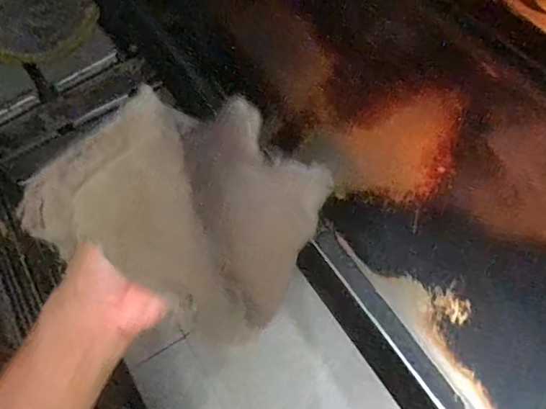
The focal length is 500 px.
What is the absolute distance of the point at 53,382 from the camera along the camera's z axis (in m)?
0.325

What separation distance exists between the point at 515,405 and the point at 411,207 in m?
0.173

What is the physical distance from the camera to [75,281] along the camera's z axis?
32.6 centimetres

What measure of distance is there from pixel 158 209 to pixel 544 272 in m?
0.311

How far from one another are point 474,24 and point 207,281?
0.446 metres

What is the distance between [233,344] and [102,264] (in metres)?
1.076

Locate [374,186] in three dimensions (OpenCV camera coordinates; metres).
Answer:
(0.092, -0.017, 0.459)

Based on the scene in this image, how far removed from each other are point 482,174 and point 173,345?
1.073 metres

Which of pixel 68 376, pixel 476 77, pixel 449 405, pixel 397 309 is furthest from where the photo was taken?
pixel 476 77

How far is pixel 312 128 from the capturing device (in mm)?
493

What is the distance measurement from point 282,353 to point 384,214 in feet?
3.138

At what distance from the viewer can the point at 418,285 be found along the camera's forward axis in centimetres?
41.1

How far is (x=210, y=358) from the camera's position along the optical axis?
1.347 meters

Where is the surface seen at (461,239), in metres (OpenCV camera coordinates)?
(0.161, 0.030, 0.432)

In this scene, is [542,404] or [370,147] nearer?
[542,404]

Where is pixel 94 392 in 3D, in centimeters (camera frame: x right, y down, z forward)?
(-12.1, 12.7, 34.2)

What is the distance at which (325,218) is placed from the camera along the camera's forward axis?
0.440 meters

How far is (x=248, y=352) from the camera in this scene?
133.9 cm

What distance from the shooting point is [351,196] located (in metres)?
0.452

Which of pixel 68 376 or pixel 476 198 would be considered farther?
pixel 476 198

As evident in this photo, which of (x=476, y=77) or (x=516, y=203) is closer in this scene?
(x=516, y=203)

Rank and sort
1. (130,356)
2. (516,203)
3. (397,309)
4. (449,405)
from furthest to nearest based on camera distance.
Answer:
(130,356) → (516,203) → (397,309) → (449,405)

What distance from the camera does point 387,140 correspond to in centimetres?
48.6
